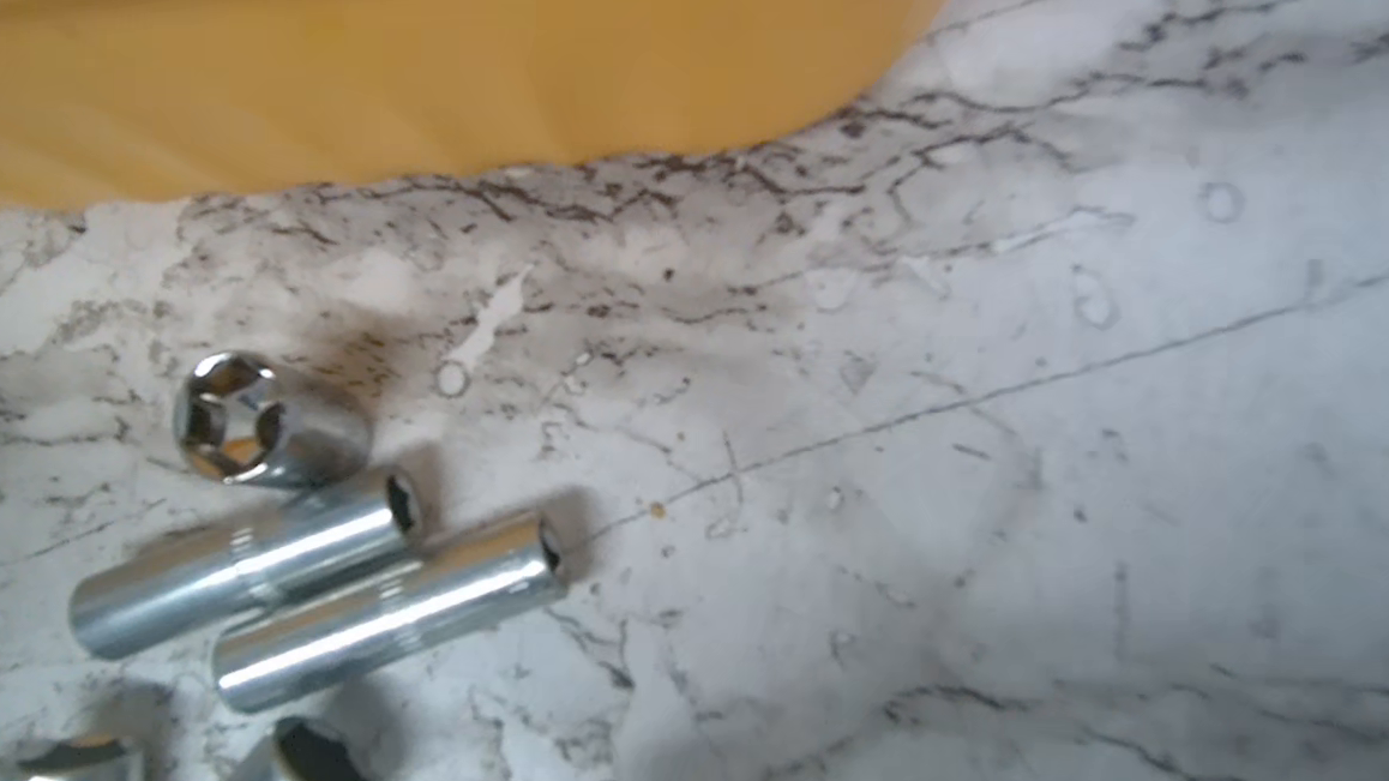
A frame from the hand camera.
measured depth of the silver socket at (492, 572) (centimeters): 10.8
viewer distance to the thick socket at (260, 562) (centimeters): 11.0
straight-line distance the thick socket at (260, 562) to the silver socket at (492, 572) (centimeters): 3.2
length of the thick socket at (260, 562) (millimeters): 52
